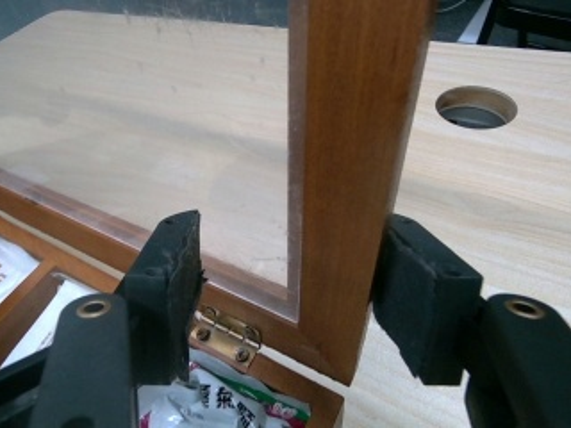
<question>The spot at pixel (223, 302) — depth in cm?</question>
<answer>Approx. 13.1 cm.</answer>
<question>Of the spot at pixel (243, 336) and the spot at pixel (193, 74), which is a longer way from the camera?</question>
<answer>The spot at pixel (243, 336).</answer>
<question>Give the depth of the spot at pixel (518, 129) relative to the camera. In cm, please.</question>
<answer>Approx. 25.9 cm.</answer>
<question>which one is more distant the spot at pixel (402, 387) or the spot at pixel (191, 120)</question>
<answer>The spot at pixel (402, 387).</answer>
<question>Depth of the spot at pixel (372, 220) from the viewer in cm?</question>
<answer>Approx. 7.1 cm.</answer>
